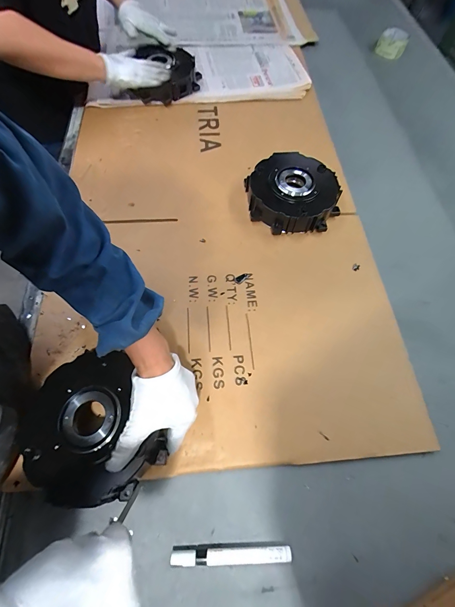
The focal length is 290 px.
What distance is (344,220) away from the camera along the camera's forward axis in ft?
1.86

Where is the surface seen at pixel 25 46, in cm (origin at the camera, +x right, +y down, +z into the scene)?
(-36.7, -46.6, 51.9)

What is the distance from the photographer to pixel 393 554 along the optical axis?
361mm

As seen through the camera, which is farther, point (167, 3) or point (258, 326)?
point (167, 3)

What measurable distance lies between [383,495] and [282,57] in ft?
3.26

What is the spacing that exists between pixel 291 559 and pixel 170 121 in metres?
0.83

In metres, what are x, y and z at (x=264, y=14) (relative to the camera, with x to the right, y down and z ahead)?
(0.115, -0.886, 0.869)

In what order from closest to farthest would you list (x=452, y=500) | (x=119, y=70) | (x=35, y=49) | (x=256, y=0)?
(x=452, y=500), (x=35, y=49), (x=119, y=70), (x=256, y=0)

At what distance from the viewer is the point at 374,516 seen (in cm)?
37.9

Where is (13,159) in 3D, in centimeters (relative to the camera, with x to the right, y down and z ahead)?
(-17.0, -11.4, 22.8)

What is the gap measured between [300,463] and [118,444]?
23.5cm

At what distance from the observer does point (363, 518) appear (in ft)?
1.24

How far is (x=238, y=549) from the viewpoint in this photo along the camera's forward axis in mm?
345

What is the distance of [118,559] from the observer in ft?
0.59

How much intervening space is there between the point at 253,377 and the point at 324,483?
6.58 inches

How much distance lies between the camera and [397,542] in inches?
14.43

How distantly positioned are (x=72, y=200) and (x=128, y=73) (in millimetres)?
496

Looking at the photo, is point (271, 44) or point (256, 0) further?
point (256, 0)

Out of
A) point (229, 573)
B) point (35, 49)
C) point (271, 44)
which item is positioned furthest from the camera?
point (271, 44)

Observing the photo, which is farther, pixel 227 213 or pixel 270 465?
pixel 227 213

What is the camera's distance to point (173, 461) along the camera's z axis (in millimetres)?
379

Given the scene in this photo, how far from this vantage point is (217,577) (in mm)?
339

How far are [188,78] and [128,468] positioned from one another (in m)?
0.80
